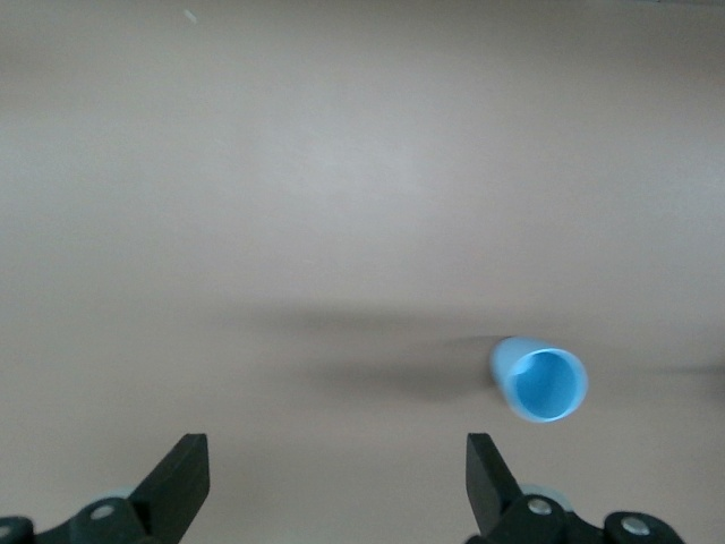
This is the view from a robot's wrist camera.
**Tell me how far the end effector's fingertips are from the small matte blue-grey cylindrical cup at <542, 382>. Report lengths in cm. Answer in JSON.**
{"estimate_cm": 41.6}

